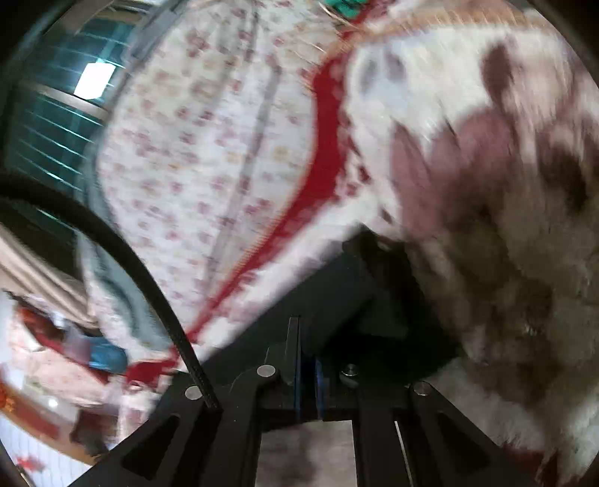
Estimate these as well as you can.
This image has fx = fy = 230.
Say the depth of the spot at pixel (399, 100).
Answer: 10.3 cm.
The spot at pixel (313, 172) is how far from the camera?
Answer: 33.6 cm.
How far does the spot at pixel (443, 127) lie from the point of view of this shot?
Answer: 7.6 cm.
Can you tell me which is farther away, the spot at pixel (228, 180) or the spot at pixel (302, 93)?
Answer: The spot at pixel (228, 180).
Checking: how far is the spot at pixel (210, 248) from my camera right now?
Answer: 44.8 cm.
